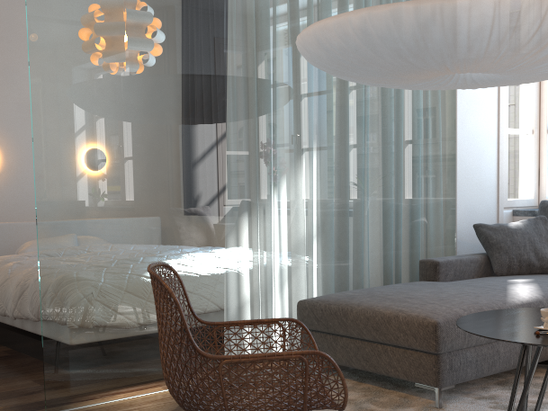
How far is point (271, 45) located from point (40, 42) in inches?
50.1

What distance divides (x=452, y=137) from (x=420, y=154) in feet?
1.09

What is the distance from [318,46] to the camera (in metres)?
3.27

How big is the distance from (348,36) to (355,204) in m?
1.76

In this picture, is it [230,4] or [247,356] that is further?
[230,4]

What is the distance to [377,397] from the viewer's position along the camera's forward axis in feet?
12.0

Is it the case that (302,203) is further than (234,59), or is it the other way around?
(302,203)

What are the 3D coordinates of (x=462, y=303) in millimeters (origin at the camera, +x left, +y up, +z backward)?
(-895, -464, -3725)

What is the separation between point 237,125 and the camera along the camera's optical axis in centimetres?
417

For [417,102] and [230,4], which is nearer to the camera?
[230,4]

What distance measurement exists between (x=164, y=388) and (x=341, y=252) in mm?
1353

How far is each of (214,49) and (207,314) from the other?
4.40 ft

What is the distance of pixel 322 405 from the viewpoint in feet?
8.91

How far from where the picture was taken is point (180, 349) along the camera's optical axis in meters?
2.65

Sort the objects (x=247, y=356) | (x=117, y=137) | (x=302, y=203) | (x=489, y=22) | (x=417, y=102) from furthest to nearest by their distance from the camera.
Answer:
(x=417, y=102) → (x=302, y=203) → (x=117, y=137) → (x=489, y=22) → (x=247, y=356)

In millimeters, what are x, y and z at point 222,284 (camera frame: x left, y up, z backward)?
(266, -412, -4119)

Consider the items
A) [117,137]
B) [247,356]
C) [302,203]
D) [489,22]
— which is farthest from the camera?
[302,203]

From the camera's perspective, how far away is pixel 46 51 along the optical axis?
3543 millimetres

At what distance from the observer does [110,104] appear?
12.2 ft

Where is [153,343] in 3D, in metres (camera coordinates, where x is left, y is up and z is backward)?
(0.59, -0.67, -3.87)

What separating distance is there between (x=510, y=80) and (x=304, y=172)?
1.32 m

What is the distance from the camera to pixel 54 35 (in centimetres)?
357

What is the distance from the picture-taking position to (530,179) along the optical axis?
23495 mm
